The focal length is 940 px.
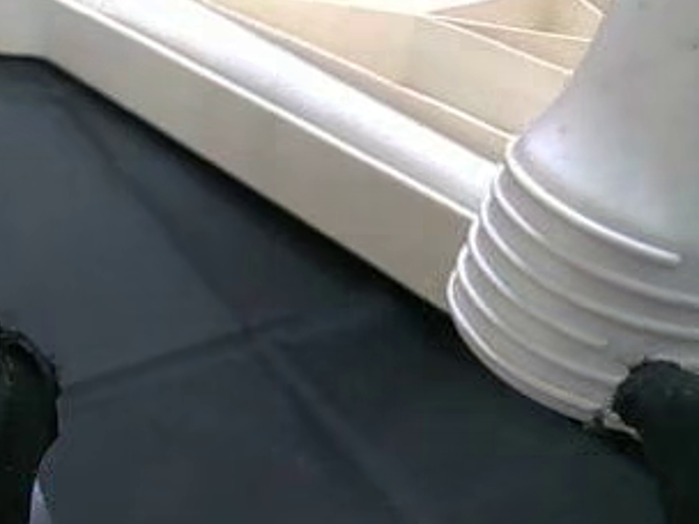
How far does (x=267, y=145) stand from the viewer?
1.097 feet

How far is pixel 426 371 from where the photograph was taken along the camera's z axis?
0.273m

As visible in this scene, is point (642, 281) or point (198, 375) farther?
point (198, 375)

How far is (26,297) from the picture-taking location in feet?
0.941

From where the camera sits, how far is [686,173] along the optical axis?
0.140 metres

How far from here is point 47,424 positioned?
0.100 m

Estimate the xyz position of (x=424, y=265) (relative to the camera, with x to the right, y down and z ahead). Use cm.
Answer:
(2.3, 0.1, 29.2)

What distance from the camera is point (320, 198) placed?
0.319 meters

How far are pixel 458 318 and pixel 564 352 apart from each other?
0.023 metres

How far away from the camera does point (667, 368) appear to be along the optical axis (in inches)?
4.31

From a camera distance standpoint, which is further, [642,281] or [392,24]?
[392,24]

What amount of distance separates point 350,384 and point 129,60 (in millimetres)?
192

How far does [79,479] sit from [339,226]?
0.417 ft

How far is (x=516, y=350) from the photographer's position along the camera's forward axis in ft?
0.523

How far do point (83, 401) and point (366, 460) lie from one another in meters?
0.079

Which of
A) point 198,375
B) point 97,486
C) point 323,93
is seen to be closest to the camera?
point 97,486

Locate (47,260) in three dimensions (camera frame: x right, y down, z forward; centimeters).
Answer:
(-10.1, 0.0, 30.4)

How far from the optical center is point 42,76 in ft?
1.396

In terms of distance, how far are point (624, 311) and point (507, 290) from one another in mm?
20

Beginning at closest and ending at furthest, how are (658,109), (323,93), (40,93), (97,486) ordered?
(658,109) < (97,486) < (323,93) < (40,93)

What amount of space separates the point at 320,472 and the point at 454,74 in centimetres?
22.7

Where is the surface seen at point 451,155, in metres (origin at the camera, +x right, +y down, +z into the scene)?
(0.033, -0.035, 0.307)

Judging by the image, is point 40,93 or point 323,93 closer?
point 323,93
